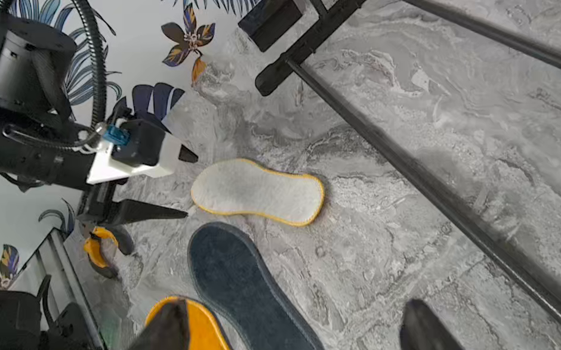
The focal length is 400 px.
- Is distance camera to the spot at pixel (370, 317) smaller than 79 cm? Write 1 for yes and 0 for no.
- 1
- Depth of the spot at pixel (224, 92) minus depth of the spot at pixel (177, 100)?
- Approximately -13.9 cm.
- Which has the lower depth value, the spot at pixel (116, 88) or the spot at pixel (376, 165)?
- Closer: the spot at pixel (376, 165)
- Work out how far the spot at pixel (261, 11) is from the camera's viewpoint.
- The depth is 71.0 cm.
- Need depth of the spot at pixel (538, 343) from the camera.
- I'd estimate 32.3 cm.
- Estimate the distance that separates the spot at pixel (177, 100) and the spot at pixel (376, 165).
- Straight line: 53.9 cm.
